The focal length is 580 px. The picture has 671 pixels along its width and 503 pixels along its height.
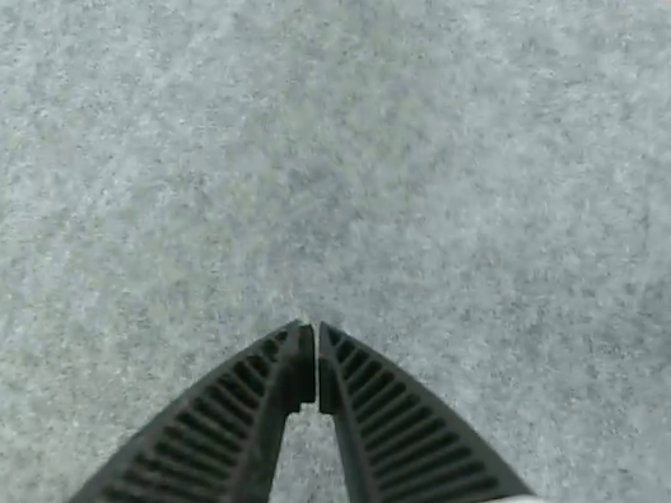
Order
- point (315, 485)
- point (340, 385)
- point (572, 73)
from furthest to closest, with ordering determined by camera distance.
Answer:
point (572, 73), point (315, 485), point (340, 385)

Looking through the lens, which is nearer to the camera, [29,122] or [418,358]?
[418,358]

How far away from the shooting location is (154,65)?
228 mm

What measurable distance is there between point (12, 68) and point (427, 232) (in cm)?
17.6

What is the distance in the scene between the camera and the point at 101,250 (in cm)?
20.9

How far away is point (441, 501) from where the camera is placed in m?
0.08

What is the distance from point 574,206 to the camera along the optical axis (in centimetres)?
19.9

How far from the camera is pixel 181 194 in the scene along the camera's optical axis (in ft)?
0.70

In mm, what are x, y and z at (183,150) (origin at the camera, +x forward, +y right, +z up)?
(217, -56, 37)

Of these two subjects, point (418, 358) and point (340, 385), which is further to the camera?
point (418, 358)

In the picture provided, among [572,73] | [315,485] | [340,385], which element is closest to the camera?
[340,385]

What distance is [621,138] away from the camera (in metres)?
0.20

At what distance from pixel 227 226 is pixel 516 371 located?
111 millimetres

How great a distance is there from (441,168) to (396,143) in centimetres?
1.9

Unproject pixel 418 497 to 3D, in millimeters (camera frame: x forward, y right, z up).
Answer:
(84, 12, -36)

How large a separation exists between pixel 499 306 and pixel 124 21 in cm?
18.3

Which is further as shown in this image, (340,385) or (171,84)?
(171,84)

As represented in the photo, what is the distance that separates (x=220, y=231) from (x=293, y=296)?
1.41 inches

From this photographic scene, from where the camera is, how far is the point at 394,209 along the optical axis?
0.20 meters

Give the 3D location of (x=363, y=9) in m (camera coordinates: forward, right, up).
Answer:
(0.226, 0.011, 0.094)

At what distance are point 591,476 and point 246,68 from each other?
186 mm

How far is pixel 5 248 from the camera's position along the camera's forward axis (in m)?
0.21

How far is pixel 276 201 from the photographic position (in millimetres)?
209
